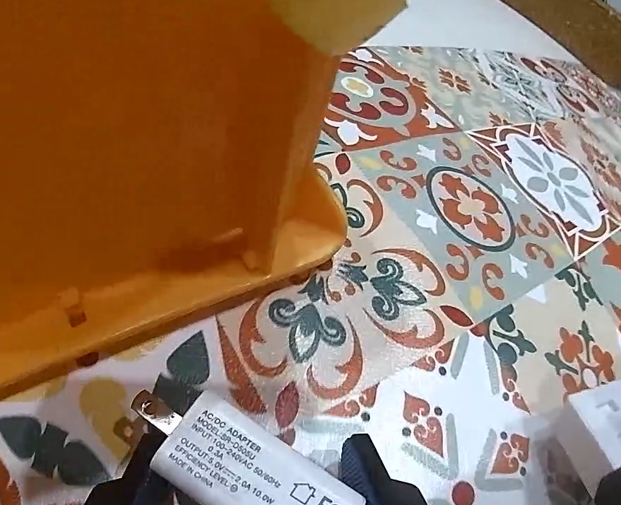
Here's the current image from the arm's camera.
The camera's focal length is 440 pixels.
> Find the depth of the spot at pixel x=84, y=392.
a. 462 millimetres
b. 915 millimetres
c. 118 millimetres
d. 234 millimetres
c. 118 millimetres
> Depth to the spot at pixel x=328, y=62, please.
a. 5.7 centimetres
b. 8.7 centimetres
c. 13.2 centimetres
b. 8.7 centimetres
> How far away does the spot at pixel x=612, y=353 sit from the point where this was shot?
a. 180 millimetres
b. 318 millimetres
a. 180 millimetres
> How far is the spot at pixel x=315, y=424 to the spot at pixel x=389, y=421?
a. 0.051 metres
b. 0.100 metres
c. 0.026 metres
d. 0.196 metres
c. 0.026 metres
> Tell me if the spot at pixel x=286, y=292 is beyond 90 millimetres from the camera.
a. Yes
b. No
a. Yes
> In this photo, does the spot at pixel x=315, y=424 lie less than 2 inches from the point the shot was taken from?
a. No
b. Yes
a. No
